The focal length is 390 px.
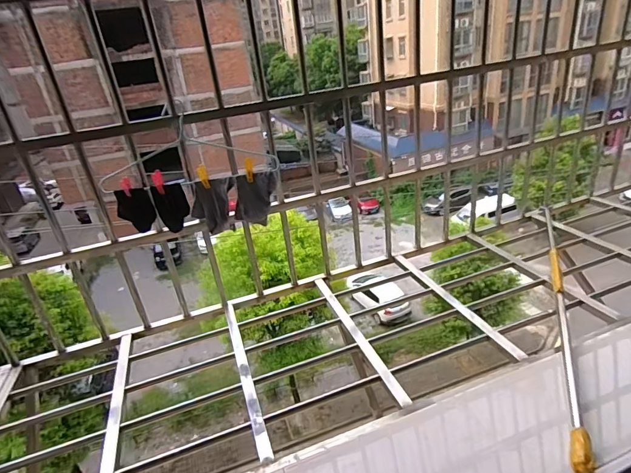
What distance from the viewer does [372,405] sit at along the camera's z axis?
1039 mm

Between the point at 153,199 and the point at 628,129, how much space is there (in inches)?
61.97

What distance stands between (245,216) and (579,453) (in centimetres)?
74.9

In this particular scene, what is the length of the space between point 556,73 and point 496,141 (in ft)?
0.904

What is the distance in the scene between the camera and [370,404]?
1.039 metres

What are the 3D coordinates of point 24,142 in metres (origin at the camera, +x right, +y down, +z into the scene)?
(-0.621, -0.200, 0.828)

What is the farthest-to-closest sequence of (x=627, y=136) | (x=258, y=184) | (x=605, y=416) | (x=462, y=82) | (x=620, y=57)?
1. (x=605, y=416)
2. (x=627, y=136)
3. (x=620, y=57)
4. (x=462, y=82)
5. (x=258, y=184)

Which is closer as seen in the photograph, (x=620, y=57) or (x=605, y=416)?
(x=620, y=57)

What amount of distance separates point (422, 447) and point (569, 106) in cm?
126.7

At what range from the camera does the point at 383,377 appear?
2.706 feet

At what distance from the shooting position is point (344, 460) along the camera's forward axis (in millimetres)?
1313

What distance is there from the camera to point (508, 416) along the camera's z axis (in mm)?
1486

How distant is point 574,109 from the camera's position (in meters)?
1.279

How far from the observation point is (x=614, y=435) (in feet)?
5.089

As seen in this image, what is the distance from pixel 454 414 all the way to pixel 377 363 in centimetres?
77.6

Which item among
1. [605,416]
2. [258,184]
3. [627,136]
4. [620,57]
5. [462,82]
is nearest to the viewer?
[258,184]

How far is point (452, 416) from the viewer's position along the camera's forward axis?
1.421 meters

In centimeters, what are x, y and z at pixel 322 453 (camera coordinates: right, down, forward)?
(2.1, 72.1, 129.6)

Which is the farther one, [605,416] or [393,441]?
[605,416]

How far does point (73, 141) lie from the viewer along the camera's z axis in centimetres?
84.5

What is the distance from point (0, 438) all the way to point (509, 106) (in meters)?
1.523

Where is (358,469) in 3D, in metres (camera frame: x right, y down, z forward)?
(0.146, 0.792, 1.323)

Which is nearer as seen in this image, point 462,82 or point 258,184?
point 258,184
